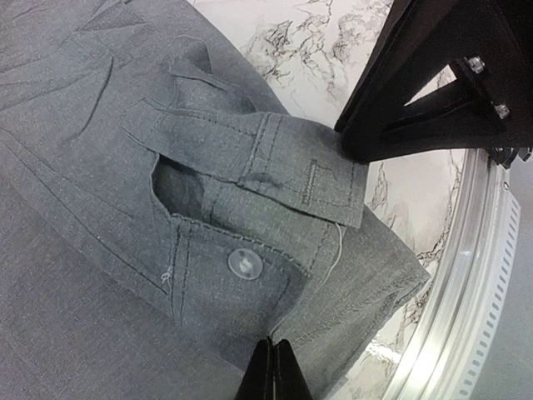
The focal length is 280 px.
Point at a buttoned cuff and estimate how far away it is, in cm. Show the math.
Position in the image: (245, 263)
Edge pixels: (175, 264), (279, 319)
Apparent size = √((279 - 175)² + (319 - 264)²) = 118 px
Real size ≈ 4.1 cm
Depth = focal length · real size / apparent size = 280 · 4.1 / 118 = 9.7 cm
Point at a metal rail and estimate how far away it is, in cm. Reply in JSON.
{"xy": [466, 275], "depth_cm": 21.1}
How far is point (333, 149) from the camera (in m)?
0.112
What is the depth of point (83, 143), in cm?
14.7
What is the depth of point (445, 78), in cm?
25.5
